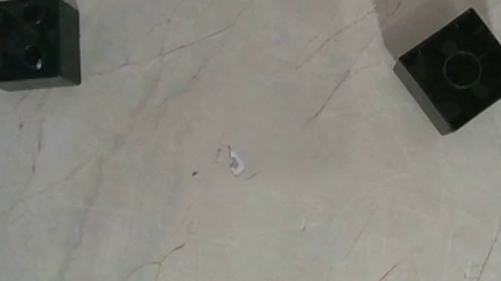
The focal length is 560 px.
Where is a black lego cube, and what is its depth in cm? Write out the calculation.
Pixel: (457, 74)
Edges: (432, 35), (485, 109)
Span in the image = √((485 - 432)² + (109 - 35)²) = 91 px
Physical span ≈ 3.1 cm
Distance = focal length × physical span / span in the image = 560 × 3.1 / 91 = 19.1 cm
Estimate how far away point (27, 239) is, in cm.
21.8
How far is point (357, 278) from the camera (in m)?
0.209
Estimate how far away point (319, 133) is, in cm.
21.6
